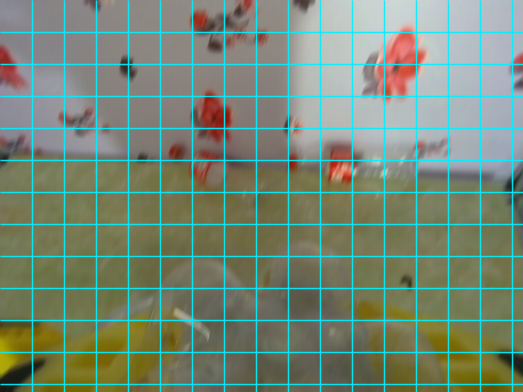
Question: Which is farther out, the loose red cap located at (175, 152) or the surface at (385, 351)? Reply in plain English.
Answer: The loose red cap located at (175, 152) is the more distant one.

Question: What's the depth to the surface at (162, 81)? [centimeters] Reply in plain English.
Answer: Roughly 58 centimetres.

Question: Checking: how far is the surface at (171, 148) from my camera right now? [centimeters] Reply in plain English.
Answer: The camera is 69 centimetres from the surface at (171, 148).

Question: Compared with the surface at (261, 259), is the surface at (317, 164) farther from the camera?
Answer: yes

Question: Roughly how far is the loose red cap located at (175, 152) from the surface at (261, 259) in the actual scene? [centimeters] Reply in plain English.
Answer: They're about 31 centimetres apart.

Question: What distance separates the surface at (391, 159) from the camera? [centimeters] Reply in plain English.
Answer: The camera is 61 centimetres from the surface at (391, 159).

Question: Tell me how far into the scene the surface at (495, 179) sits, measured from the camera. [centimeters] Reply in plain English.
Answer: Maybe 62 centimetres.

